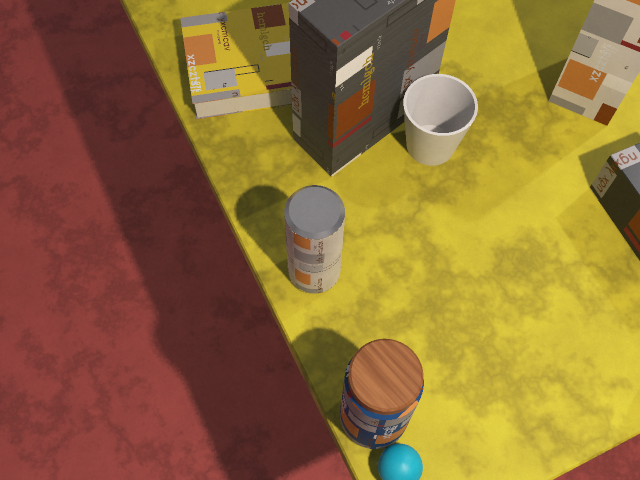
Guess how far the book at (238, 60) is from the lens.
Answer:
around 89.2 centimeters
Please identify which of the spot at (356, 317) and the can at (314, 238) is nearest the camera.
Answer:
the can at (314, 238)
From this vantage point, how far off is the spot at (295, 106)?
Answer:
around 82.0 centimeters
Measure the book at (238, 60) to the jar at (380, 393), straight line.
Answer:
around 44.0 centimeters
Which would the camera see as farther away: the jar at (380, 393) or the spot at (434, 388)?
Answer:
the spot at (434, 388)
Check whether the distance from the camera to the box at (358, 69) is below 100 centimeters.
Answer:
yep
Judging from the image, how far is the box at (358, 69) from the can at (314, 238)?
Answer:
around 16.1 centimeters
Depth of the spot at (325, 450) from the viewer?
Answer:
around 146.2 centimeters
